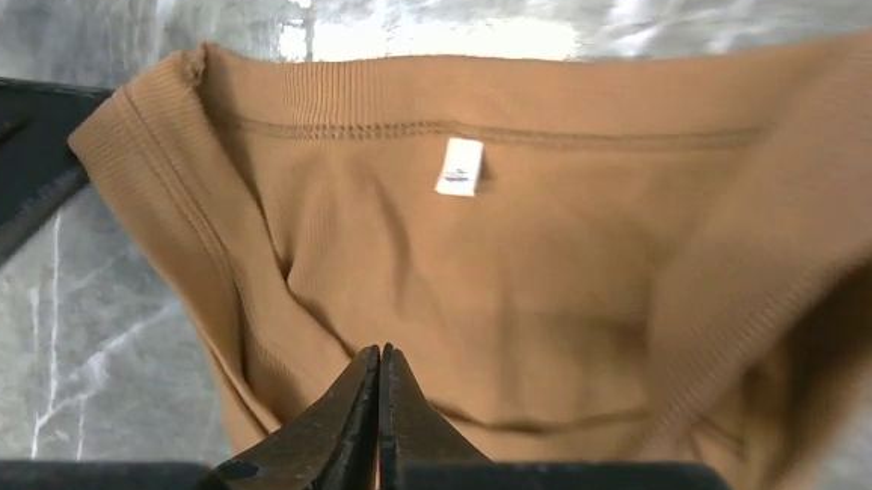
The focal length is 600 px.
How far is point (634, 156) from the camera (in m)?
0.152
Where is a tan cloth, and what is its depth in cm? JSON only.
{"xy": [649, 284], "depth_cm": 15.6}
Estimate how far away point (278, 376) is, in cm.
21.0
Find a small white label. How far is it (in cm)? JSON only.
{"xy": [465, 154], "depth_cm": 16.2}
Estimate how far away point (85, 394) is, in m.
0.275
